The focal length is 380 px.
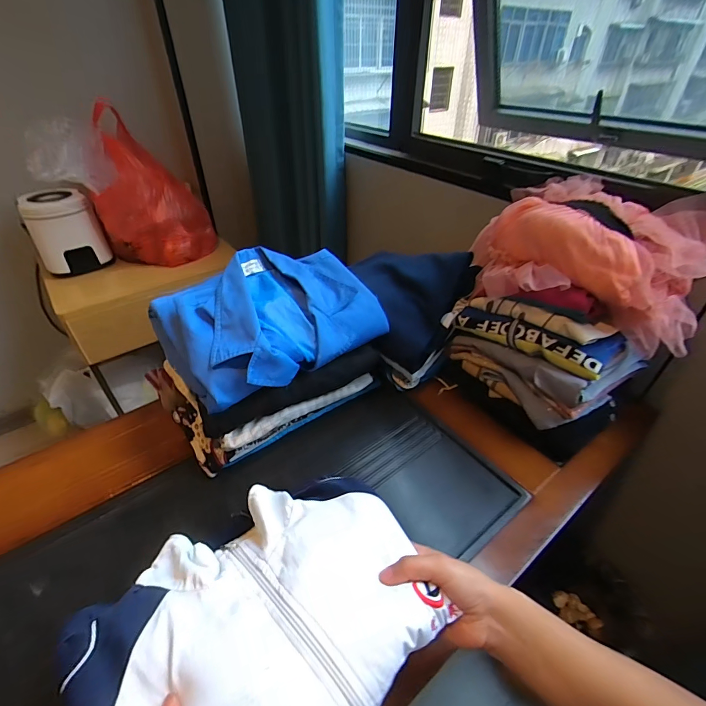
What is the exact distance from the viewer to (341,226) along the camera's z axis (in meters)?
1.22

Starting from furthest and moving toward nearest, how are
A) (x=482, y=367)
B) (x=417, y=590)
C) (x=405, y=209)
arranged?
1. (x=405, y=209)
2. (x=482, y=367)
3. (x=417, y=590)

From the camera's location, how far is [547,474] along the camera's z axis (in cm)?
57.9

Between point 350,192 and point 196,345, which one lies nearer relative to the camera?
point 196,345

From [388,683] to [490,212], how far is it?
2.831 ft

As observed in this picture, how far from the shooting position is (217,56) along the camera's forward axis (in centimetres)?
121.9

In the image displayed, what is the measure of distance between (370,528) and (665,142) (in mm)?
808

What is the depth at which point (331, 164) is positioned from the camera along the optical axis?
1079 millimetres

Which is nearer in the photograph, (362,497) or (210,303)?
(362,497)

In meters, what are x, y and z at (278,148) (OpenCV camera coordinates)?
(-0.241, -0.660, 1.218)

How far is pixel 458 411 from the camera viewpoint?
694mm

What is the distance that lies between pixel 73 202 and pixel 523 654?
1.48 meters

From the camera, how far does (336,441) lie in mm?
670

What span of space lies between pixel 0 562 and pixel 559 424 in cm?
78.3

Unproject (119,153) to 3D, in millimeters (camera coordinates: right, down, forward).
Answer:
(-711, -607, 1150)

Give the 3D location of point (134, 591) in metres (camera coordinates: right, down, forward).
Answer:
(-0.213, 0.233, 0.369)

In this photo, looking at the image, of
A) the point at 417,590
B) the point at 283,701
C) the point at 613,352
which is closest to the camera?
the point at 283,701

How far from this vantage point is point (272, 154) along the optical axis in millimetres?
1259

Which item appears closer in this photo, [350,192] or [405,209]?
[405,209]

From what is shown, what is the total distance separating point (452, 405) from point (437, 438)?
0.09 m

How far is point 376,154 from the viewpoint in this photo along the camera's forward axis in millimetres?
1111

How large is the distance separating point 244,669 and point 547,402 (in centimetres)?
52.3

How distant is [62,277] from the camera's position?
1.20m
